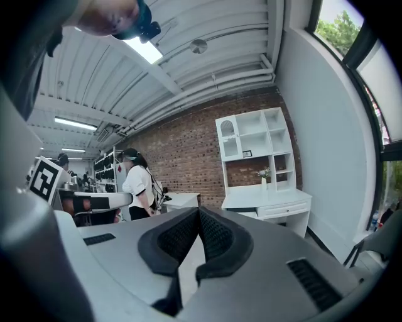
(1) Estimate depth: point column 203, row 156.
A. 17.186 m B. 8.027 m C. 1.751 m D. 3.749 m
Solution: C
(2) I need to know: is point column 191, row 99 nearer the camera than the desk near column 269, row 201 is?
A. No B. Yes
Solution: A
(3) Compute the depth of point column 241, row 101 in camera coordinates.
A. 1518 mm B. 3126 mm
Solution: A
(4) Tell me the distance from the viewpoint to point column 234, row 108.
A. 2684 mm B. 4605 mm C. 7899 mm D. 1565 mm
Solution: D
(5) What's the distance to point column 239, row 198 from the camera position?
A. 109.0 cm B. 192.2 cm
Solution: A
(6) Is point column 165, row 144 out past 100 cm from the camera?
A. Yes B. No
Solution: A
